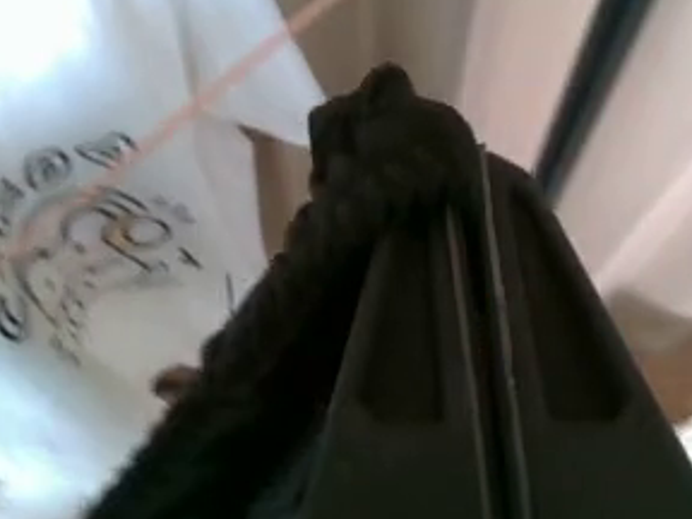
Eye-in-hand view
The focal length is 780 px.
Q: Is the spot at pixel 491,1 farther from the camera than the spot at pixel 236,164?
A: No
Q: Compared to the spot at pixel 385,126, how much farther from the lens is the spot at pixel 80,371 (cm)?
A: 46.7
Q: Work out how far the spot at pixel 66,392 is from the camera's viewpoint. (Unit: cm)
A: 57.7
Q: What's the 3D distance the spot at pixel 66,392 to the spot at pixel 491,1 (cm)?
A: 41.4
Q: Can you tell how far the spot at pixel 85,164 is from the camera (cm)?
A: 51.7
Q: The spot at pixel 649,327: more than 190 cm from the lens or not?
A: No
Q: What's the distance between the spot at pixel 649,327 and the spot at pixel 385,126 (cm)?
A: 124.0
